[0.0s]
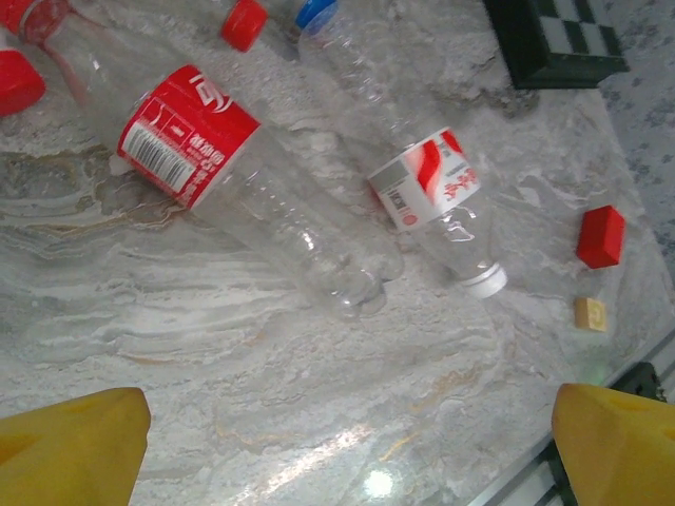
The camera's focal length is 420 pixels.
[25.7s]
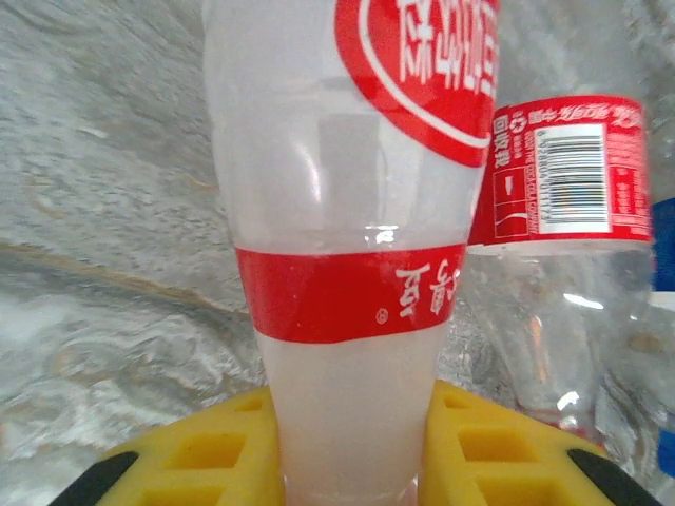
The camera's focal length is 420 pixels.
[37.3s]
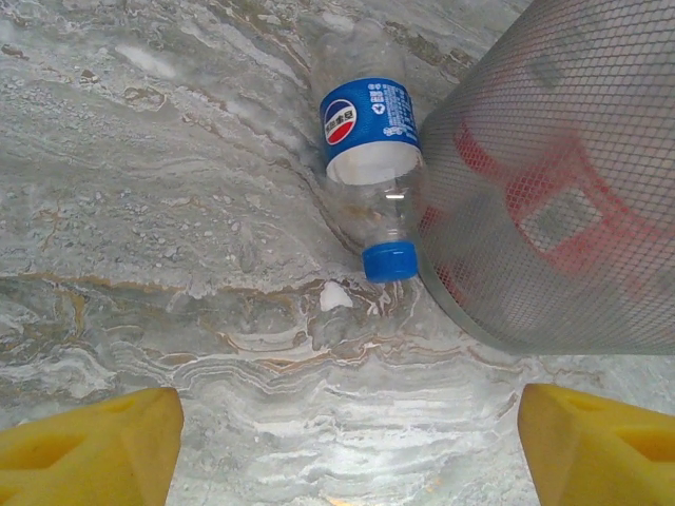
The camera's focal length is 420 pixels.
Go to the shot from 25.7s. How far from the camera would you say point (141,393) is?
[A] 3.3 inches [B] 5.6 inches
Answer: [B]
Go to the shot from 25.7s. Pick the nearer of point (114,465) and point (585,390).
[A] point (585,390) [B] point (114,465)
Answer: [B]
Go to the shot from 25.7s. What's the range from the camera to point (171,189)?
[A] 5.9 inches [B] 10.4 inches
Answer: [A]
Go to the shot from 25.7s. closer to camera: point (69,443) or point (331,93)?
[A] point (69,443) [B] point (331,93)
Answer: [B]
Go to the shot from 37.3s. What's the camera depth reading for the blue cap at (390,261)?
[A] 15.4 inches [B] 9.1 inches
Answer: [B]
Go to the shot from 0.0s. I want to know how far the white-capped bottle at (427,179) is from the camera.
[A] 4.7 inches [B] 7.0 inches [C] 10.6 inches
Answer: [C]
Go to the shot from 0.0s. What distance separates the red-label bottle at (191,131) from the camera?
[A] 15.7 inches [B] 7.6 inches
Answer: [B]
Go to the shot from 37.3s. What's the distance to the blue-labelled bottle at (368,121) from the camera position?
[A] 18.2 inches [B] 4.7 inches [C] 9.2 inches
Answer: [C]
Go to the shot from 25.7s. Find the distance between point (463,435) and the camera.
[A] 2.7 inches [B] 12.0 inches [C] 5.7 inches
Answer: [A]
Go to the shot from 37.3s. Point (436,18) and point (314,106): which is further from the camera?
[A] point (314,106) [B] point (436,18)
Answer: [B]
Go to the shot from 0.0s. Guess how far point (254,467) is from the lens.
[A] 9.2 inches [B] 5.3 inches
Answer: [A]
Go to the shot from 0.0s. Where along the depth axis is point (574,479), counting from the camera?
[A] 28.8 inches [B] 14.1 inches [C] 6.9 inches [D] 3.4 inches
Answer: [D]
